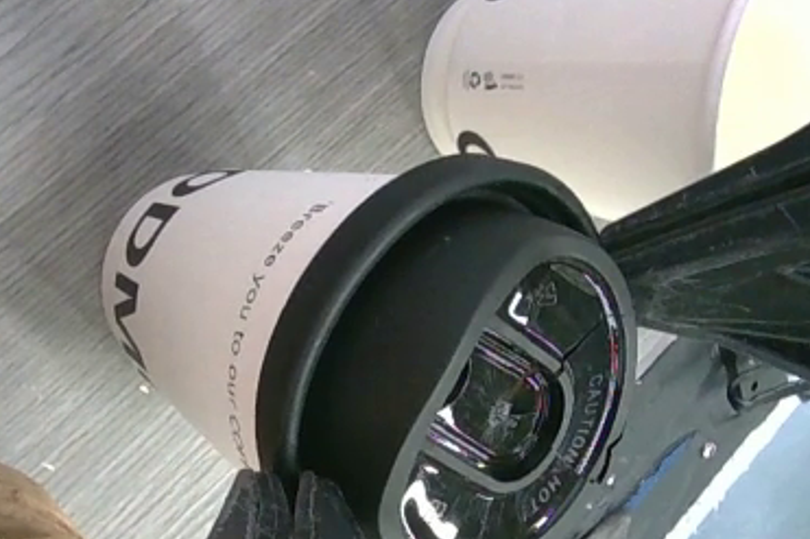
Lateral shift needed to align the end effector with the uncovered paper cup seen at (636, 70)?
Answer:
0.082 metres right
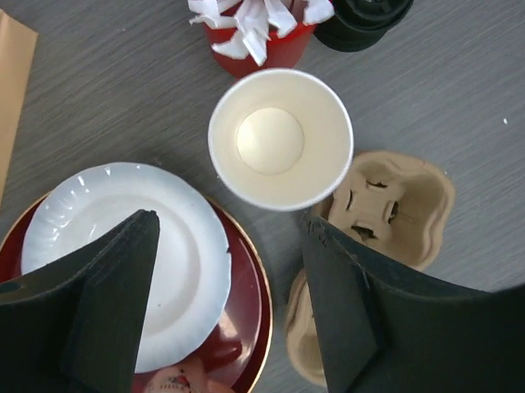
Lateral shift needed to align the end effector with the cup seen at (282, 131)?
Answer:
0.038 metres right
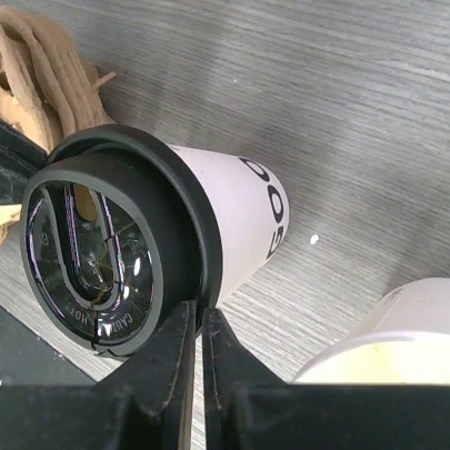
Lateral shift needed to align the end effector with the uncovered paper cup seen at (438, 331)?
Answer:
0.063 metres right
